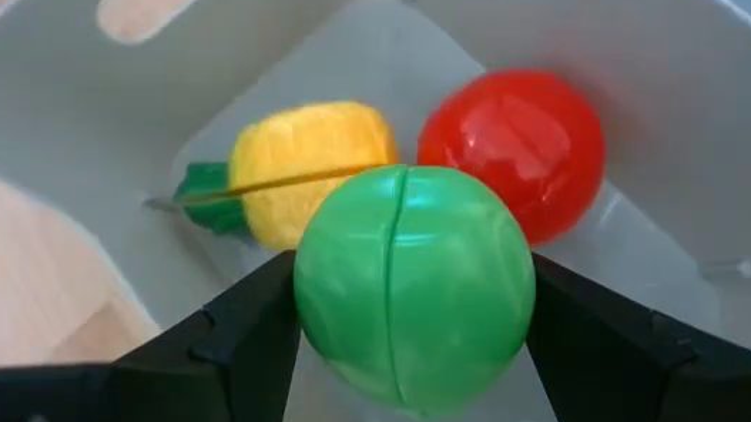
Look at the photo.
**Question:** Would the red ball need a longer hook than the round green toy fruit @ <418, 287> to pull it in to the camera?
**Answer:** Yes

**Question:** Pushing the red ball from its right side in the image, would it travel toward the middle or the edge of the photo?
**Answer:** The middle

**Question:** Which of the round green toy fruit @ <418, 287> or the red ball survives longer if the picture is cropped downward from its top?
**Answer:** The round green toy fruit

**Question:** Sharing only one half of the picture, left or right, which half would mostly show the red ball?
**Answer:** Right

